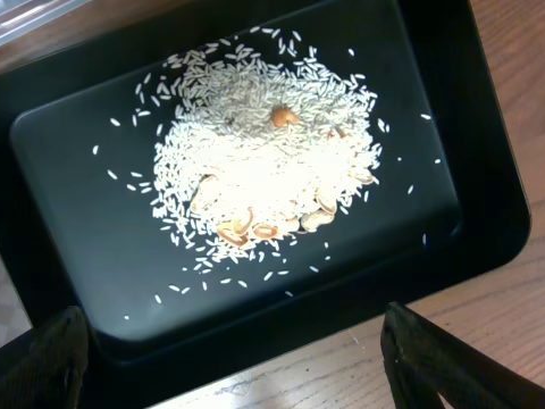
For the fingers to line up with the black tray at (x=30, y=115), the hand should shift 12 cm to the left.
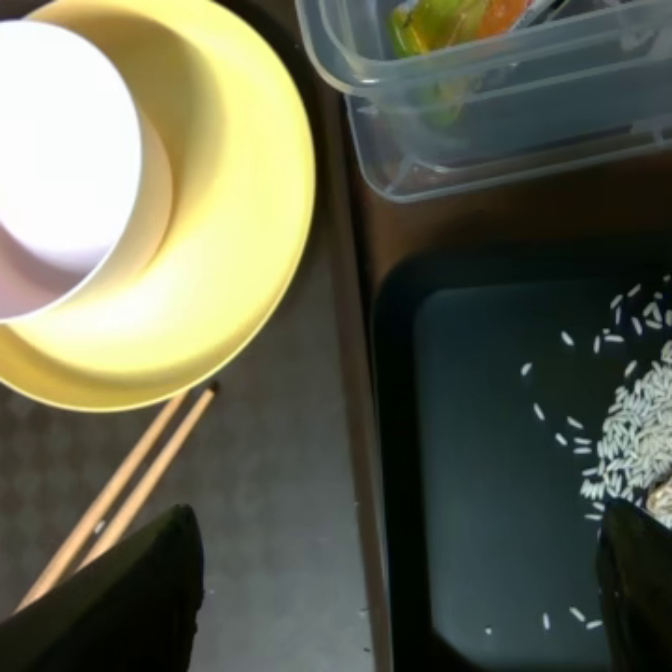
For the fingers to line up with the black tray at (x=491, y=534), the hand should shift 4 cm to the right.
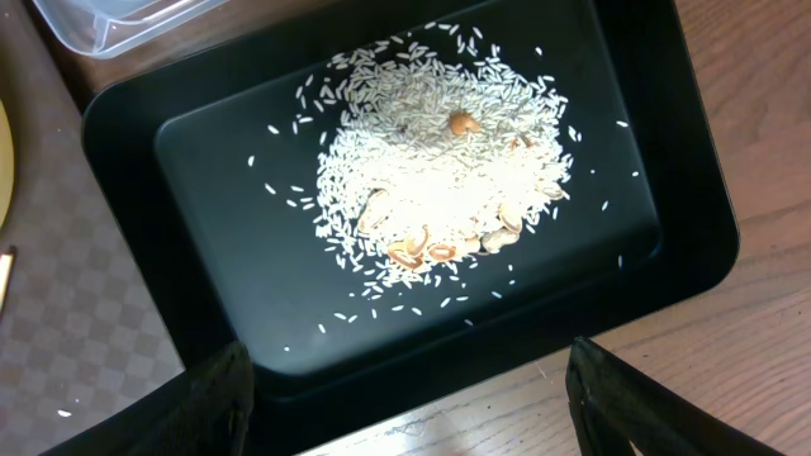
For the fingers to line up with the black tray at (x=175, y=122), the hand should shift 12 cm to the left.
